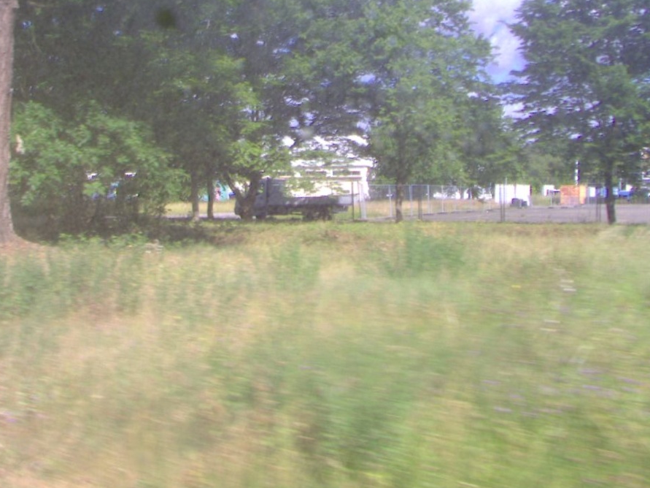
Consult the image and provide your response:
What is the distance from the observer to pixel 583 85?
74.6ft

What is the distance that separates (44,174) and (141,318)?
5572 millimetres

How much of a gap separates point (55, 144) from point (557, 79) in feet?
56.0

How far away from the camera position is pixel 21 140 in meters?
11.7

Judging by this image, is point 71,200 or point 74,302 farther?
point 71,200

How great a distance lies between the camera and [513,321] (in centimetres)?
629

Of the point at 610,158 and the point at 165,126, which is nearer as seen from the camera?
the point at 165,126

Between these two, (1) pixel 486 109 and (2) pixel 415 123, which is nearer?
(2) pixel 415 123

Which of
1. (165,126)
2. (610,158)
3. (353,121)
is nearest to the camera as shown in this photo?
(165,126)

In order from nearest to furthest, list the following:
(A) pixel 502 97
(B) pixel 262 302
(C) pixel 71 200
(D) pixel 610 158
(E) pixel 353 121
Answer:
(B) pixel 262 302 < (C) pixel 71 200 < (D) pixel 610 158 < (A) pixel 502 97 < (E) pixel 353 121

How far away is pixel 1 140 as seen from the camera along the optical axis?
11.7m

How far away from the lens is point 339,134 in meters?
32.1

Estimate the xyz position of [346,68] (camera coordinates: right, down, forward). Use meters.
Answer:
(0.70, -5.70, 24.16)

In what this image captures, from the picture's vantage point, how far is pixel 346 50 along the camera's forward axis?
78.7 ft

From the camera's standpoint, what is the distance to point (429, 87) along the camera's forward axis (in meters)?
23.4

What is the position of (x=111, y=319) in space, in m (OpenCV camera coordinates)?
(-2.23, 0.75, 7.29)

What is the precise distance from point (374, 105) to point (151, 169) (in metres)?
16.8

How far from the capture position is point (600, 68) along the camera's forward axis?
70.9 feet

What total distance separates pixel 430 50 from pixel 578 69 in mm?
7243

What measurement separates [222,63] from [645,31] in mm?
13537

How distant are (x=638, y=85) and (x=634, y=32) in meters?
3.97

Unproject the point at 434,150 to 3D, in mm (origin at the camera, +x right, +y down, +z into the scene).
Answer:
(3713, -3117, 25274)

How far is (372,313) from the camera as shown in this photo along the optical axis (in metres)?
6.93
